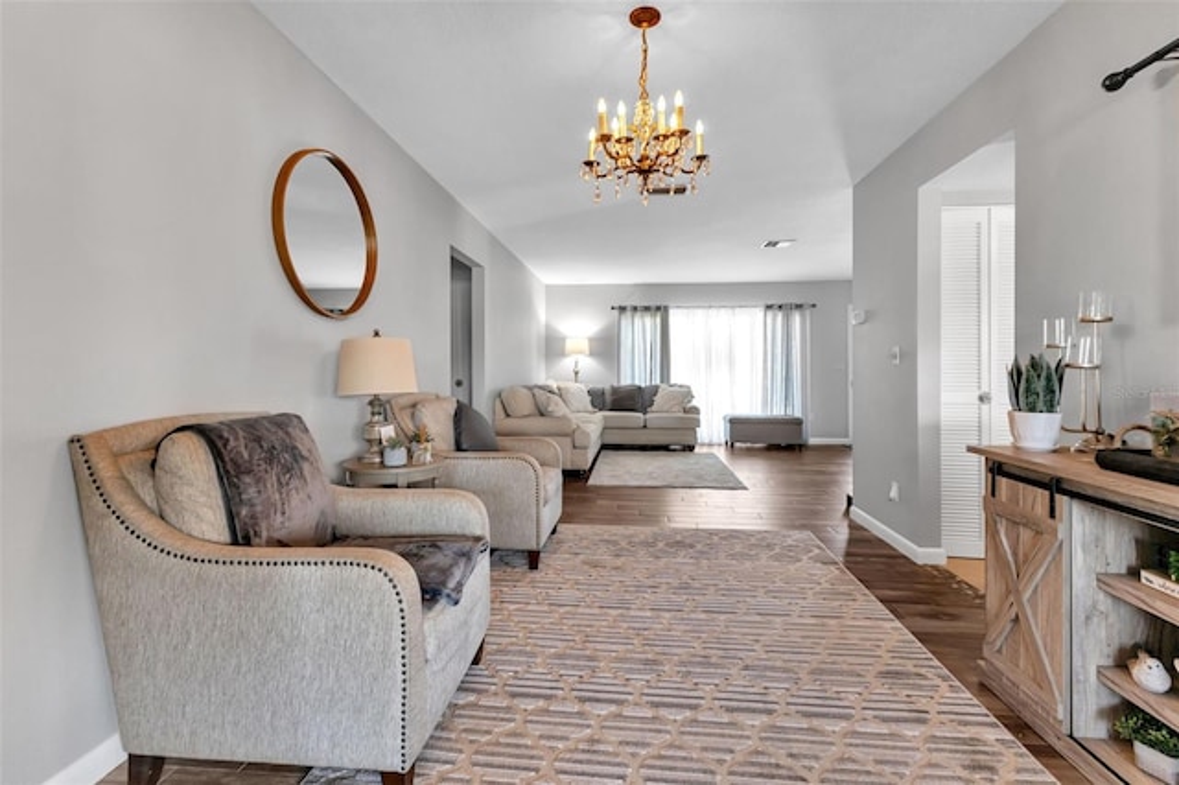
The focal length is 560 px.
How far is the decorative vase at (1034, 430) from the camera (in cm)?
189.1
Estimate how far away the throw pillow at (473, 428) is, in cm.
361.4
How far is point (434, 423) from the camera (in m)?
3.467
